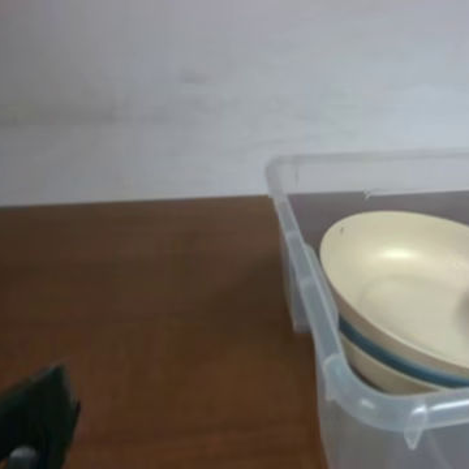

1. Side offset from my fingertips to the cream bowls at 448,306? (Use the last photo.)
right 15.0 centimeters
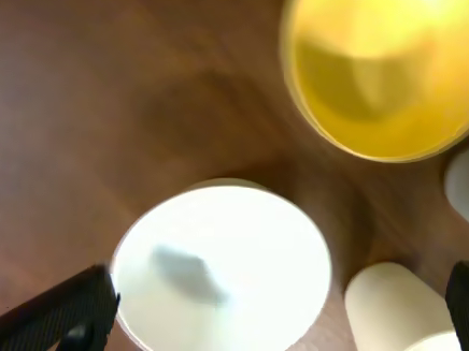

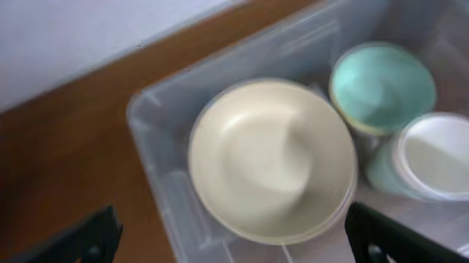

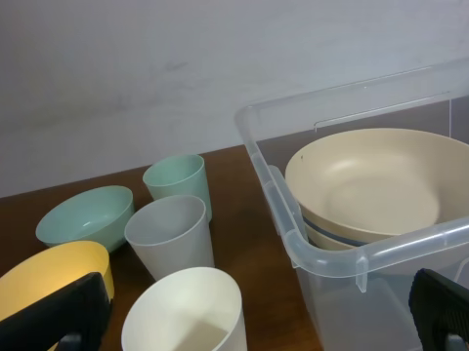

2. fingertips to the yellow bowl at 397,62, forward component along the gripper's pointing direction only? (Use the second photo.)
15.5 centimeters
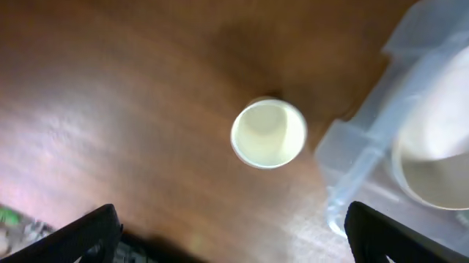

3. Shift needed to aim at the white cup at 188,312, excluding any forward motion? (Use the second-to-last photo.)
left 5.8 centimeters, down 13.3 centimeters
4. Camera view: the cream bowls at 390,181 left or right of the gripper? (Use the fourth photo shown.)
right
